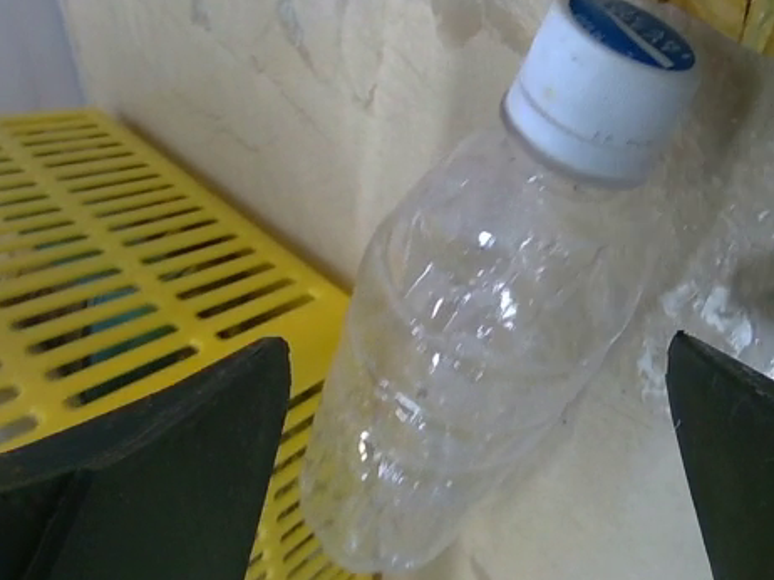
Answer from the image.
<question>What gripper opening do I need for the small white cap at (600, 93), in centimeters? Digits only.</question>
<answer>2.8</answer>
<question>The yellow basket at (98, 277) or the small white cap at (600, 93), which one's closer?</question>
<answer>small white cap</answer>
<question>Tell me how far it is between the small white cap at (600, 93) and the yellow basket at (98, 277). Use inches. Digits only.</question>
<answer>8.5</answer>
